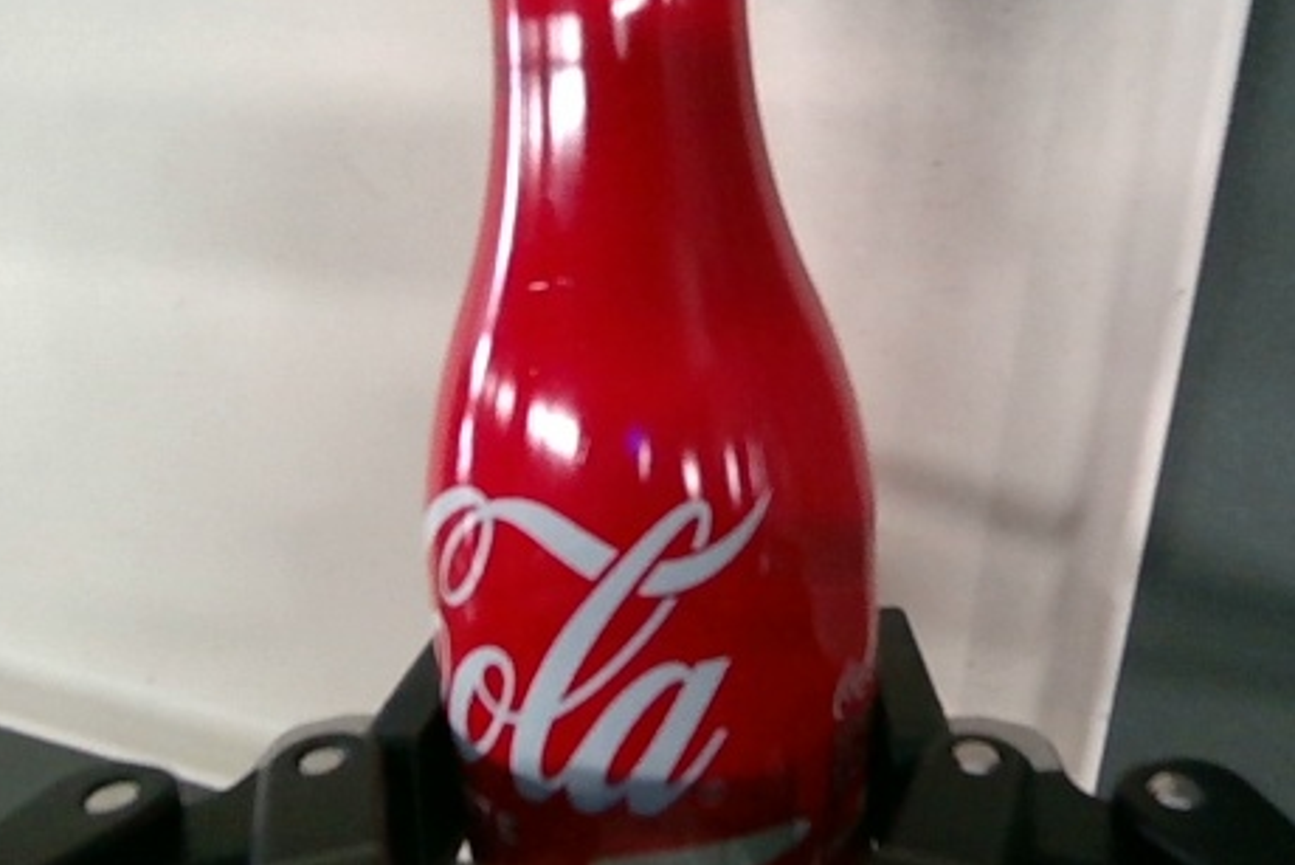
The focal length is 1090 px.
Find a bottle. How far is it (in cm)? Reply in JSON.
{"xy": [643, 457], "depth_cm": 10.1}
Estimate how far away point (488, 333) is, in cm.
10.7
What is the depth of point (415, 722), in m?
0.116
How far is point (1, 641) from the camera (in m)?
0.249
